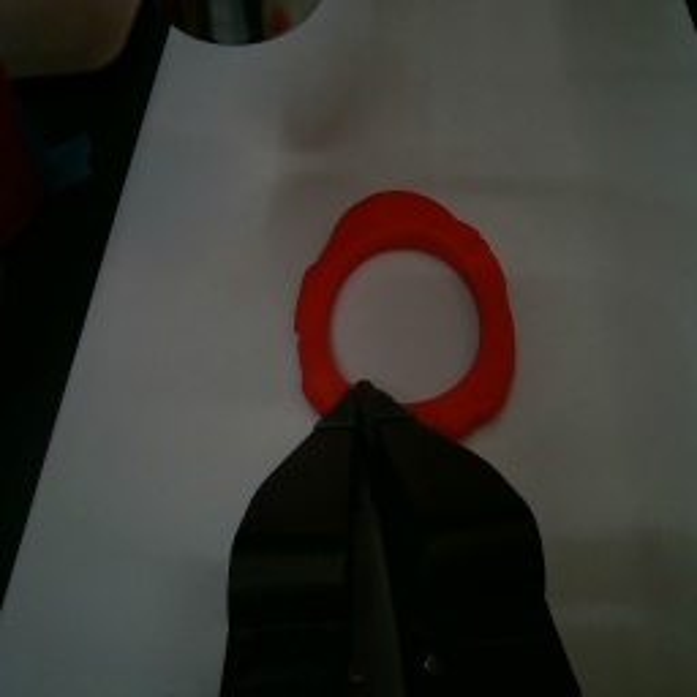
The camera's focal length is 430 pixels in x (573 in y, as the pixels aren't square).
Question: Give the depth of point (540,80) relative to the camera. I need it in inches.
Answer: 7.4

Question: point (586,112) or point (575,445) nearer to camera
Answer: point (575,445)

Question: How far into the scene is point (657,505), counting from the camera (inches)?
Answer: 5.2

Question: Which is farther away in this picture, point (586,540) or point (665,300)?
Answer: point (665,300)

